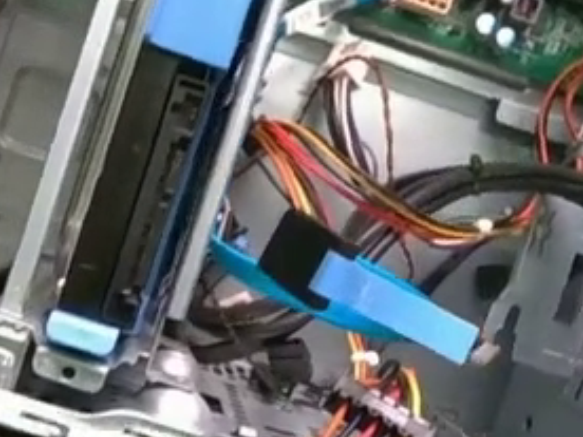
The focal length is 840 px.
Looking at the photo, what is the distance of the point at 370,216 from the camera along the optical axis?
30.0cm

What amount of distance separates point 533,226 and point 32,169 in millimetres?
195

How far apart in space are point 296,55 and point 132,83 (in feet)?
0.534

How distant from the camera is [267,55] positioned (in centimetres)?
20.7

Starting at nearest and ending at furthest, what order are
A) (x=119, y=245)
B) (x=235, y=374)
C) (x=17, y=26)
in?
(x=119, y=245) < (x=235, y=374) < (x=17, y=26)

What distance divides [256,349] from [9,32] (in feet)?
0.541

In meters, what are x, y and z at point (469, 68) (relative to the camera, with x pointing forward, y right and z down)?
(0.355, 0.072, -0.062)

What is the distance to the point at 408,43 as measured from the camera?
1.151 feet

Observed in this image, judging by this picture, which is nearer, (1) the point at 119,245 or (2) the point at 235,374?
(1) the point at 119,245

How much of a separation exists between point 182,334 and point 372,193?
3.33 inches

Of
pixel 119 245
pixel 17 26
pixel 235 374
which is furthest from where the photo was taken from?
pixel 17 26

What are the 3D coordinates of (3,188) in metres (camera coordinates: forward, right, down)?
(0.334, -0.119, -0.012)

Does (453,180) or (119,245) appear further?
(453,180)

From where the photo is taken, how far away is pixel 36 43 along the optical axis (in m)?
0.335

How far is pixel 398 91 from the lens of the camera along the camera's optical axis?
1.162 feet

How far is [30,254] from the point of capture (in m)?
0.192

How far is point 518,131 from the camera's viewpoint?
364 millimetres

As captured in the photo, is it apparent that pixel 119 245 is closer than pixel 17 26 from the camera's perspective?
Yes

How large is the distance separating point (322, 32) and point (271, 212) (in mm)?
77

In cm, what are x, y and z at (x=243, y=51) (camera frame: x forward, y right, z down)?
(20.2, -1.2, -4.0)

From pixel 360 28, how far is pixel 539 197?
100mm

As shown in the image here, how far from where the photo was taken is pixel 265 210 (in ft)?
1.148

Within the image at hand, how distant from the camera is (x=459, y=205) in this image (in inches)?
14.19
